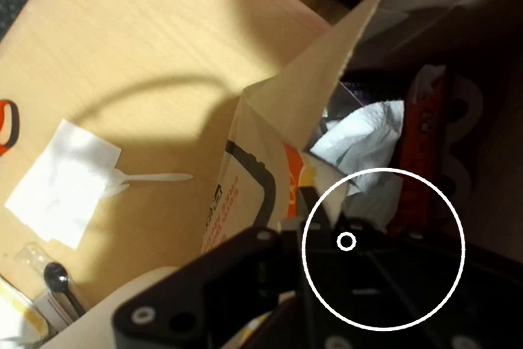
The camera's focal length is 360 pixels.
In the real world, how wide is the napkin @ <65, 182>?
11.4 cm
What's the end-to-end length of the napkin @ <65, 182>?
17.6 cm
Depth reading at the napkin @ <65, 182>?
53.8 cm
